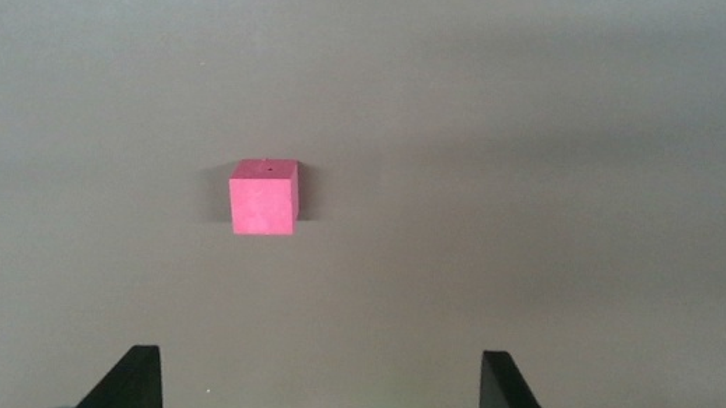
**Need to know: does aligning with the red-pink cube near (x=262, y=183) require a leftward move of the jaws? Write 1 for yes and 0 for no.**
1

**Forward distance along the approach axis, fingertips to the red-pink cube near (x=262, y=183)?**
0.362 m

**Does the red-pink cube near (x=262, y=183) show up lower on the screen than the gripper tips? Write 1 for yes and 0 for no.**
0

